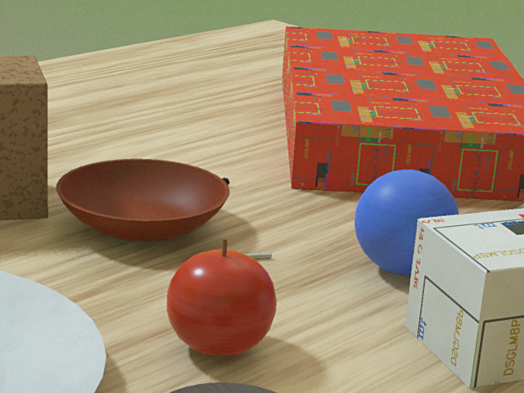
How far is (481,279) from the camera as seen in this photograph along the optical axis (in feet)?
2.038

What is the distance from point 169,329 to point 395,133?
11.15 inches

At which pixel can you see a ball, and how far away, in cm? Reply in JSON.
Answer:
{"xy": [399, 216], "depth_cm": 73.7}

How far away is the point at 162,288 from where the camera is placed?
0.733 m

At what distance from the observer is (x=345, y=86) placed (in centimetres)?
98.3

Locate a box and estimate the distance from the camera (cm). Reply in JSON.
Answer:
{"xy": [402, 111], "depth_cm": 92.6}

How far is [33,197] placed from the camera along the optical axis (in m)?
0.816

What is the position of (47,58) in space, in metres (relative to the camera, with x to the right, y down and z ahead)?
(-0.685, -0.441, 3.855)

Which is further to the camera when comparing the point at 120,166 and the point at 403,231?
the point at 120,166

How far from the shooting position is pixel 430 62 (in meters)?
1.073

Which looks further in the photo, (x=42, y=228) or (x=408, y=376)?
(x=42, y=228)

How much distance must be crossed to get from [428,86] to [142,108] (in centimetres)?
25.5

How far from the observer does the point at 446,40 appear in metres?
1.156

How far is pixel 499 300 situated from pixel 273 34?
77.9cm

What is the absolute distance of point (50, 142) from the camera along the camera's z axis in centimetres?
97.2

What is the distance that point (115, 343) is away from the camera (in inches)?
26.18

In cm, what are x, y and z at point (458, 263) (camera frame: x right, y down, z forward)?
(10.5, 3.6, 64.1)

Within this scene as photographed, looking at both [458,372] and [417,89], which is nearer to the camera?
[458,372]
